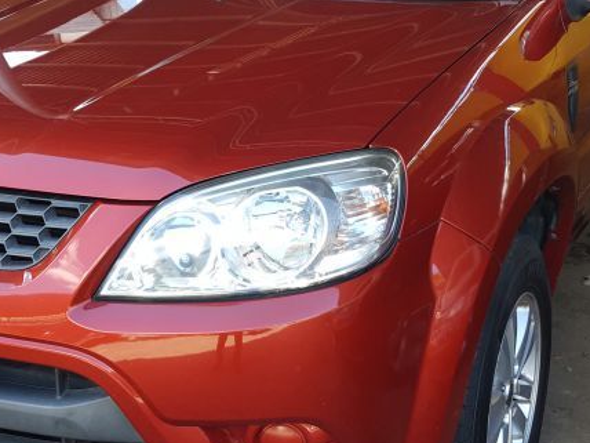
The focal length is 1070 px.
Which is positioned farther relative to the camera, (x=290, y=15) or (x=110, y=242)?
(x=290, y=15)

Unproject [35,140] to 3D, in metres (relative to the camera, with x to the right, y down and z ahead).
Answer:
(-0.44, -0.14, 1.83)

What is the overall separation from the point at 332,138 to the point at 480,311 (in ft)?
1.36

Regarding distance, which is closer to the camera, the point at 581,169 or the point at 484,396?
the point at 484,396

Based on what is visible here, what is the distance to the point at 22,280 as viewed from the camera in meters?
1.77

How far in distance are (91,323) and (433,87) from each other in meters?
0.76

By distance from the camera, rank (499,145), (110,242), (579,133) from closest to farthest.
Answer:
1. (110,242)
2. (499,145)
3. (579,133)

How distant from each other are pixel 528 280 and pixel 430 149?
0.50m

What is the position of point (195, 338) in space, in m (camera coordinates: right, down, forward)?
(-0.16, 0.18, 1.70)

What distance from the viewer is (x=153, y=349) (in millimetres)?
1713

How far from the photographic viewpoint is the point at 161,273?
5.74ft

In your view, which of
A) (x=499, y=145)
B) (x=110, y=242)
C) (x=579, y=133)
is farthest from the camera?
(x=579, y=133)

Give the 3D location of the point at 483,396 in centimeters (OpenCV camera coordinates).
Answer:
(35, 33, 203)

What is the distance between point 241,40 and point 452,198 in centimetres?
62

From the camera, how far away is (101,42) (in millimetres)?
2275

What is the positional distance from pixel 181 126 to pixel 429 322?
54cm

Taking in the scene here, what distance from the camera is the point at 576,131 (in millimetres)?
2622

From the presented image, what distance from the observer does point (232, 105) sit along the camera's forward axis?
192cm

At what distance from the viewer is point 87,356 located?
1734mm

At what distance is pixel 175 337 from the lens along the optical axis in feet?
5.60

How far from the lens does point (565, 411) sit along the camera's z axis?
9.79 feet

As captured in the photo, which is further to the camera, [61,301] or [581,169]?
[581,169]

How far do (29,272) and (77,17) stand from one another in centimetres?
89
